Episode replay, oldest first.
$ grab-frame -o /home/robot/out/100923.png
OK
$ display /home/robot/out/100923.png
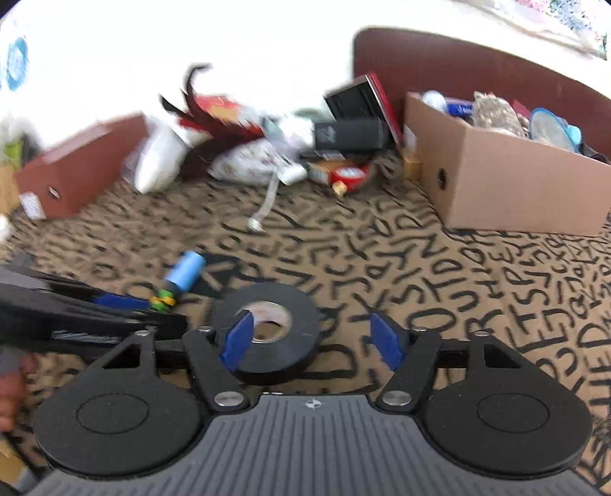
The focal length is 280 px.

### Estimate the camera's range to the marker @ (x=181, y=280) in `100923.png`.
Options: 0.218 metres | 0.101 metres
0.218 metres

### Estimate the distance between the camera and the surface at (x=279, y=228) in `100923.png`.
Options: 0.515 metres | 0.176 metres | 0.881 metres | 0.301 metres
0.301 metres

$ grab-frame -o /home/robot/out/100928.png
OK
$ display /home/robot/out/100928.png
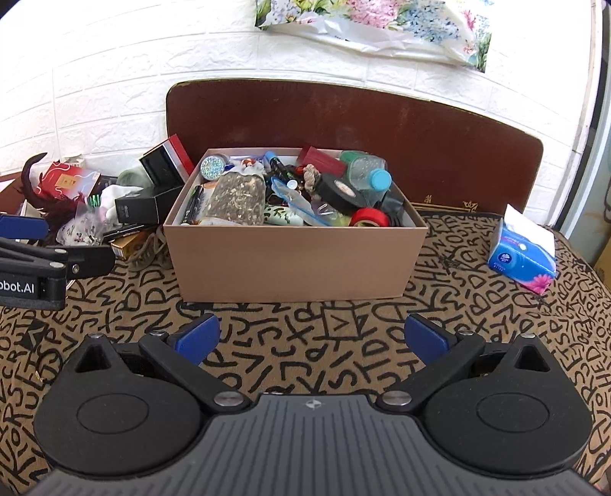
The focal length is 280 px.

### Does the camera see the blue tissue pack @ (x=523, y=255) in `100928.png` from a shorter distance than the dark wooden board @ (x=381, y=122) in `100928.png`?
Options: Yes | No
Yes

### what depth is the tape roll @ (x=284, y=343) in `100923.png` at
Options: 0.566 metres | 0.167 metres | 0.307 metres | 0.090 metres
0.167 metres

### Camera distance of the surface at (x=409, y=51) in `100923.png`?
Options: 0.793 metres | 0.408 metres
0.408 metres

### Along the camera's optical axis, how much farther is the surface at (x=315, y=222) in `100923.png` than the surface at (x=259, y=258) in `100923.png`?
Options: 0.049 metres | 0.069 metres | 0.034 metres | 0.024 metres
0.049 metres

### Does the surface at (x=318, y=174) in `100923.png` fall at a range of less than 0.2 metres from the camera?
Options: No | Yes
No

